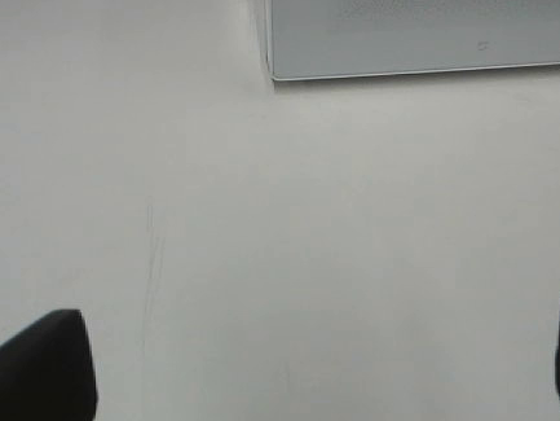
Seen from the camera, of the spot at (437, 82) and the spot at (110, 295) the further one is the spot at (437, 82).
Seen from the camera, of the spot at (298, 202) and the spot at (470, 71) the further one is the spot at (470, 71).
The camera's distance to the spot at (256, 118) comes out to 517 millimetres.
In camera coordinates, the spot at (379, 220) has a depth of 452 millimetres.
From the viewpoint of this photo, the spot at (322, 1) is 460 millimetres away.
